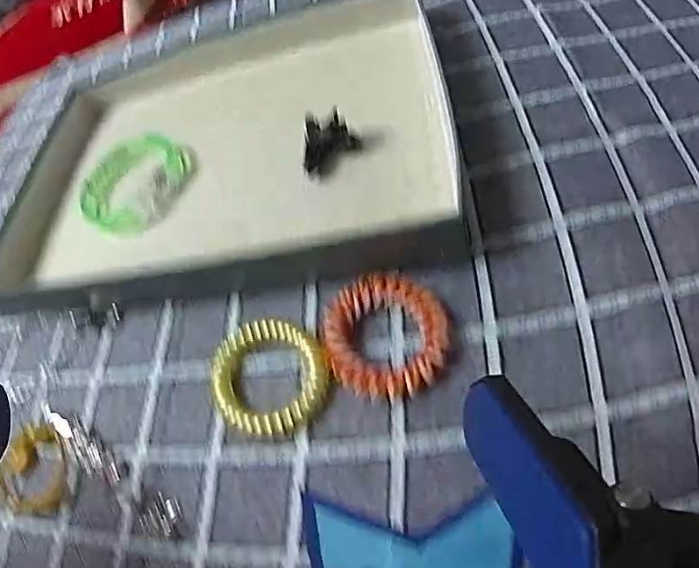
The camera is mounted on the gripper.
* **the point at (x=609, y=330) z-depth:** 8.0 in
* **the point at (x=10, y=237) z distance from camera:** 12.5 in
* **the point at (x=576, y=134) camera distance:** 10.1 in
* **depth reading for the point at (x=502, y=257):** 9.3 in
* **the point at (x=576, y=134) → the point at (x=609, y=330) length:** 4.3 in
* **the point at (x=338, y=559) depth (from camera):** 7.3 in
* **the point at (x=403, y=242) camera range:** 8.8 in
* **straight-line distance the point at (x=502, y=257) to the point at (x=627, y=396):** 3.3 in
